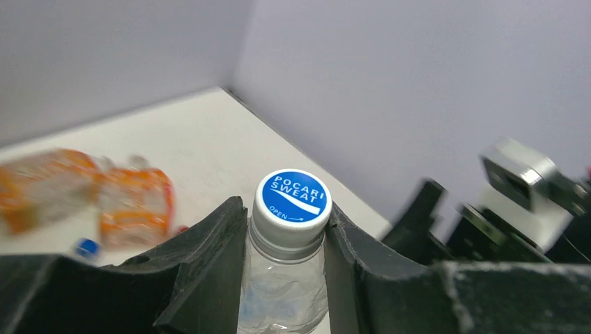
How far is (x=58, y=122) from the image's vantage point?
0.603 m

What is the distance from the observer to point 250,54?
88.0 cm

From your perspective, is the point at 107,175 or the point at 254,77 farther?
the point at 254,77

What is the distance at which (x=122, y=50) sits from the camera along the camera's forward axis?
61.2 cm

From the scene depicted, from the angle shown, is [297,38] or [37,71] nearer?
[37,71]

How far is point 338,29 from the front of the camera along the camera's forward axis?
0.709m

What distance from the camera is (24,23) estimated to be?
46.2 cm

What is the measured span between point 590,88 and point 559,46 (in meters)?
0.091

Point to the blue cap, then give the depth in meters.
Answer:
(291, 197), 0.110 meters

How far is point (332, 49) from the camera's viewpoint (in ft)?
2.414

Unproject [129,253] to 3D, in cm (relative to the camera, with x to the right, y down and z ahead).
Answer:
(-27.3, 13.8, 49.9)

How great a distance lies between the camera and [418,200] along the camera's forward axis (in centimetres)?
27.0

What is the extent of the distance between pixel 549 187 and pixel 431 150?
1.743 feet

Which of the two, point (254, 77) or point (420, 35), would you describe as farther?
point (254, 77)

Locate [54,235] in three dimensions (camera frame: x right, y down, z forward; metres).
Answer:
(-0.382, 0.103, 0.474)

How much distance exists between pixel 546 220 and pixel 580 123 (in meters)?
0.493

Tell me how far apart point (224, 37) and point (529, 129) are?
2.440ft

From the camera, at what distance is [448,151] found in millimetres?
681
